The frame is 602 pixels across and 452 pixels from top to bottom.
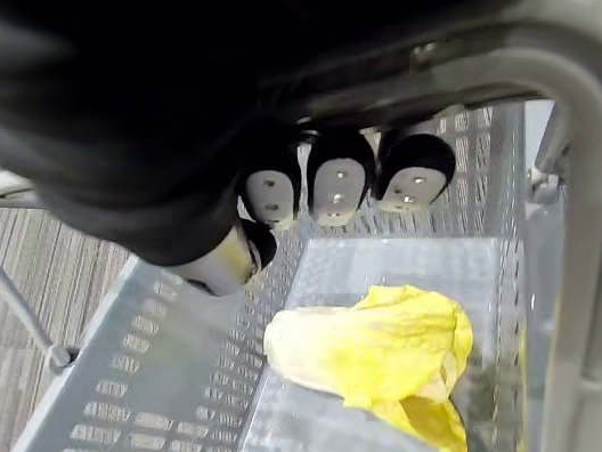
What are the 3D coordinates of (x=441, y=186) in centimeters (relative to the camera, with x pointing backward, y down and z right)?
(-9.8, -1.1, 3.8)

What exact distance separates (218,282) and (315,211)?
3.6cm

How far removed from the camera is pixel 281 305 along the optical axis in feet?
1.20

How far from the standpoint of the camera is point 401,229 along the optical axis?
1.172 feet

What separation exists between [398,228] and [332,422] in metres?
0.19

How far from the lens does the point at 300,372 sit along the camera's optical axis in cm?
30.8

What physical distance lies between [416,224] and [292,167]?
280 mm

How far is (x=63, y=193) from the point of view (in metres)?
0.06

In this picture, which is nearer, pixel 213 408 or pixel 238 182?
pixel 238 182

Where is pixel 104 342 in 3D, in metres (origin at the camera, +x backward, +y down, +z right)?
(-0.191, 0.068, -0.115)

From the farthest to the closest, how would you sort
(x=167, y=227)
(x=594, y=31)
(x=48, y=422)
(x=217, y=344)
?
(x=217, y=344) → (x=48, y=422) → (x=167, y=227) → (x=594, y=31)

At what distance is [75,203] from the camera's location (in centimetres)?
6.1

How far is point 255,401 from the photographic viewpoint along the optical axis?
0.33 metres

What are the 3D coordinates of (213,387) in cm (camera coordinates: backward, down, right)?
(-27.7, 13.4, -7.2)

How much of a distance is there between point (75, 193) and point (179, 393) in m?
0.23

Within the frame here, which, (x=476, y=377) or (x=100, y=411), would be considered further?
(x=476, y=377)

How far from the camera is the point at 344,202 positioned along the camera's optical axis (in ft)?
0.33

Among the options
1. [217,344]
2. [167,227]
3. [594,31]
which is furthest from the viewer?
[217,344]

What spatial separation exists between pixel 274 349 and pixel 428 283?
156 millimetres

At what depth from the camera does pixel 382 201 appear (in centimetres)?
10.6

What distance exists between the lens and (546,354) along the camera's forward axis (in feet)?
0.44

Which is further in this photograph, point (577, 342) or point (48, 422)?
point (48, 422)
